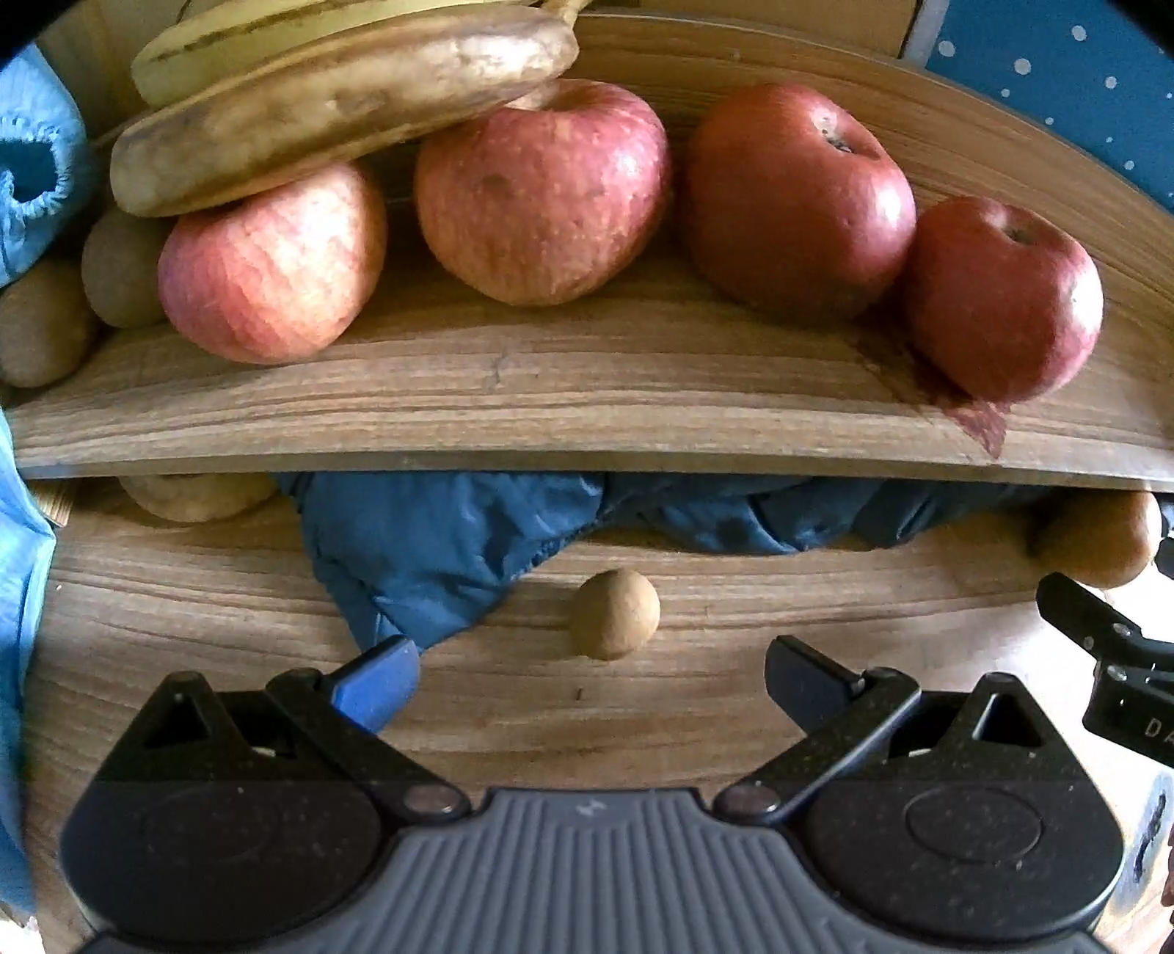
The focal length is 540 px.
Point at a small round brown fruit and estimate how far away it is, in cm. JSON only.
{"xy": [615, 613], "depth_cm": 15.9}
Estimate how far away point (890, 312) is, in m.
0.15
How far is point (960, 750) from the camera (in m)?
0.06
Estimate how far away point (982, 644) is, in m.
0.17
